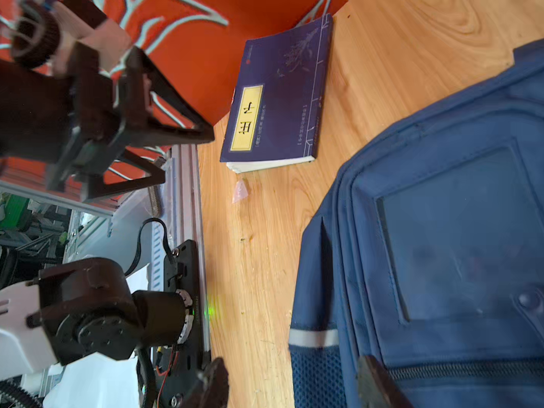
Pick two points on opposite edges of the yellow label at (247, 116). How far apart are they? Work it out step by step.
True size ≈ 9.2 cm
Endpoints: (240, 150), (254, 85)
Apparent size = √((254 - 240)² + (150 - 85)²) = 66 px
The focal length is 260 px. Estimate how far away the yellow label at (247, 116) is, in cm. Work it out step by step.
Distance = focal length · true size / apparent size = 260 · 9.2 / 66 = 36.2 cm
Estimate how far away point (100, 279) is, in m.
0.255
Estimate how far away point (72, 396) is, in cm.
47.8
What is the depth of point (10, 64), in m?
0.167
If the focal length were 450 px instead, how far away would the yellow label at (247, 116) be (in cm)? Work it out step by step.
Distance = focal length · true size / apparent size = 450 · 9.2 / 66 = 62.7 cm
